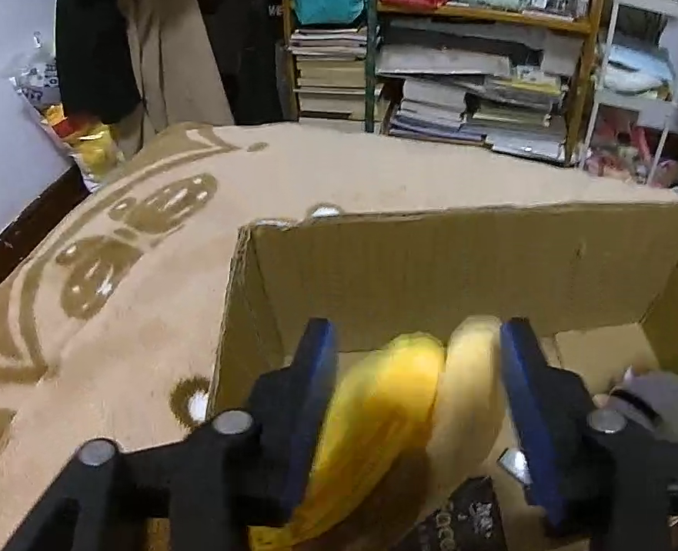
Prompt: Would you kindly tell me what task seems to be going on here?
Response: The gripper seems to be moving a yellow and cream item into or out of a box.

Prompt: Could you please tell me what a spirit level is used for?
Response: A spirit level is used to check whether a surface is perfectly horizontal or vertical.

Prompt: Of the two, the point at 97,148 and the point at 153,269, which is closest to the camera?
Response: point at 153,269

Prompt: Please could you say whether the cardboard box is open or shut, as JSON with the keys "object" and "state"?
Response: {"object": "cardboard box", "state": "open"}

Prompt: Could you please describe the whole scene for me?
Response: A dark two-fingered gripper is around a soft-looking yellow and cream item at a box that sits on a beige blanket with brown patterns. A few other items lie in the box, including a black packet with light lettering. Behind the blanket there are shelves stacked with books and papers, and some hanging clothes.

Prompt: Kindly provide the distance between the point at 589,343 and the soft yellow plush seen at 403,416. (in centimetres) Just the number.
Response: 21.9

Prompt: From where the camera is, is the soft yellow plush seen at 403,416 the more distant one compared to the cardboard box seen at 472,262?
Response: No

